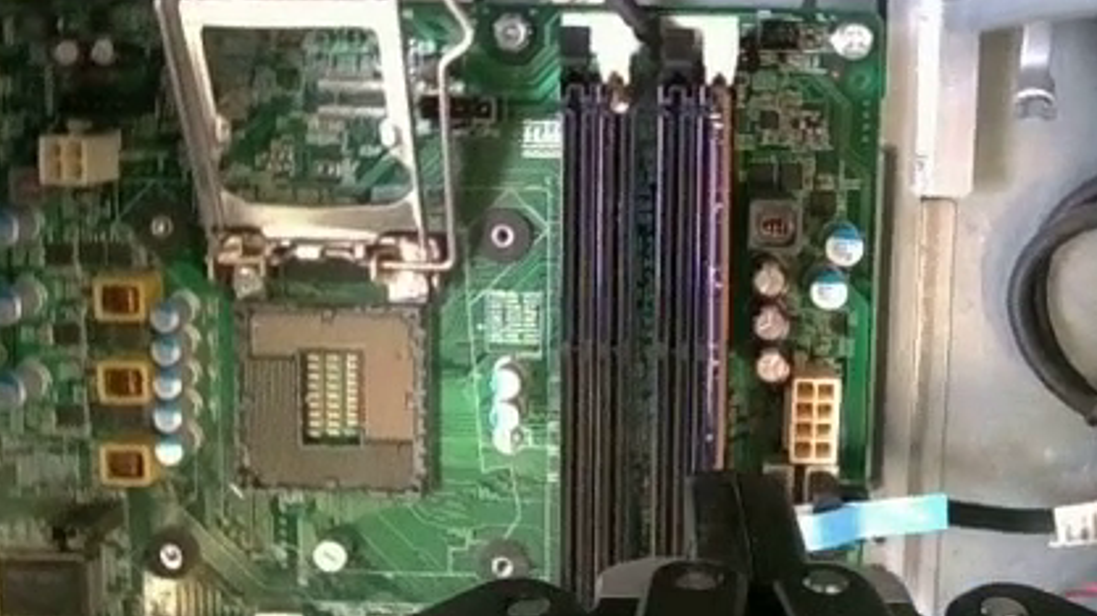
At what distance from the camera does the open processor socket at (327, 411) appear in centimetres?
About 22.8 centimetres from the camera.
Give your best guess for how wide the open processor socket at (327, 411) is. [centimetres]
My estimate is 4.0 centimetres.
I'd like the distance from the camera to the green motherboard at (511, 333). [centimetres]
The depth is 22.7 centimetres.
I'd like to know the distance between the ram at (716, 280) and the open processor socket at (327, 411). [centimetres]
It's about 9.2 centimetres.
